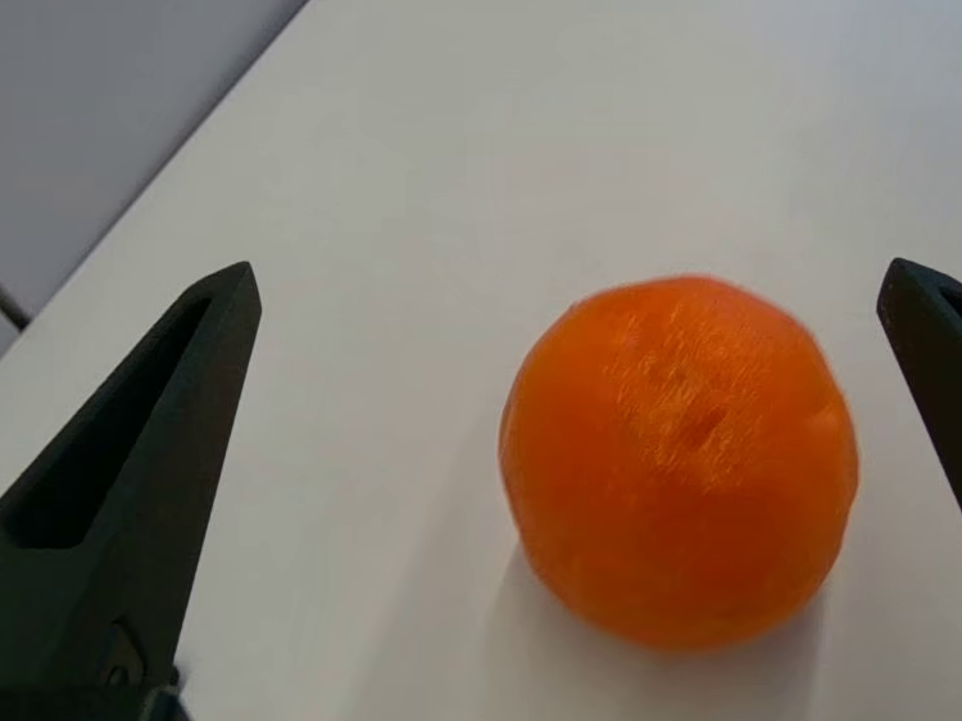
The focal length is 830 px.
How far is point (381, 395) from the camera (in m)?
0.241
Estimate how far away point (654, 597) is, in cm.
15.4
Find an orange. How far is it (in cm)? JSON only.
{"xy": [679, 459], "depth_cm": 14.5}
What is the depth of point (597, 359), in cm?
15.9
